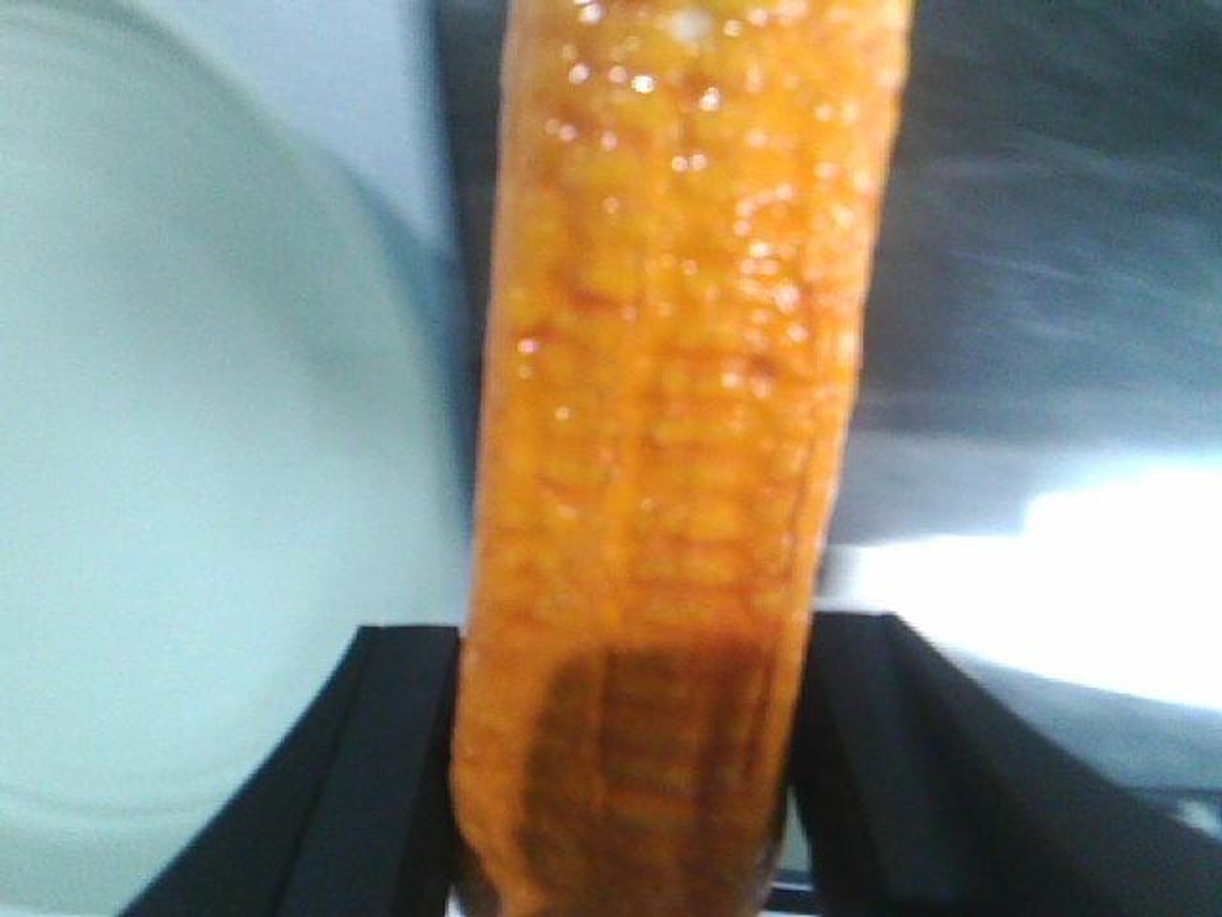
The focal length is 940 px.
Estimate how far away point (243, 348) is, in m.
0.193
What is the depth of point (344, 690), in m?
0.095
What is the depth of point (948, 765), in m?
0.087
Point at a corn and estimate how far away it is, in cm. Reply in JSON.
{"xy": [669, 440], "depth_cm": 8.5}
